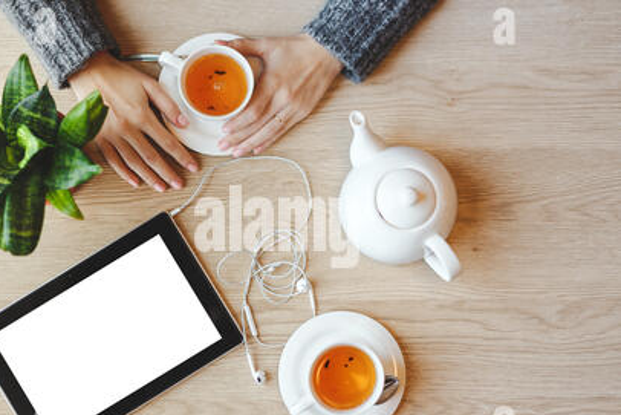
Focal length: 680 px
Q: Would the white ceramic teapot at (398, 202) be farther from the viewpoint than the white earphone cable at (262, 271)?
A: nope
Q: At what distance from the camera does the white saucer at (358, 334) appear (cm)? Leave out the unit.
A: 75.4
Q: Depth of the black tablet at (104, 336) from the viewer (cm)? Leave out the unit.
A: 75.3
